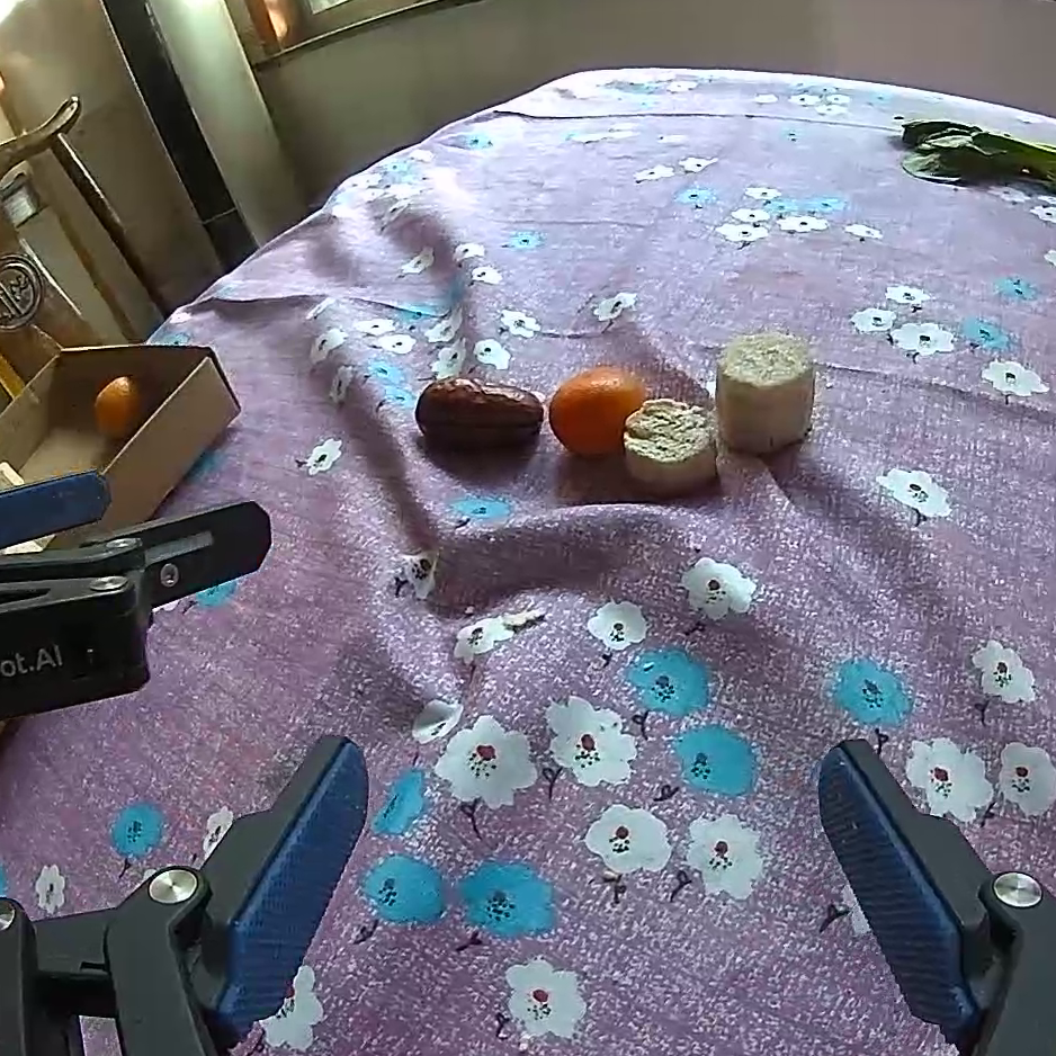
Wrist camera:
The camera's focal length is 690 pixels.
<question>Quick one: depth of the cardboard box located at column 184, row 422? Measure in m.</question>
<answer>0.288</answer>
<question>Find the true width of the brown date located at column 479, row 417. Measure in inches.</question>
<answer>1.0</answer>
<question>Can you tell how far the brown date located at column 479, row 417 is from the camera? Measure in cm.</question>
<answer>25.1</answer>
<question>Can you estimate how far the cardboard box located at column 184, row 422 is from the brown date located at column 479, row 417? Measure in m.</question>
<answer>0.160</answer>
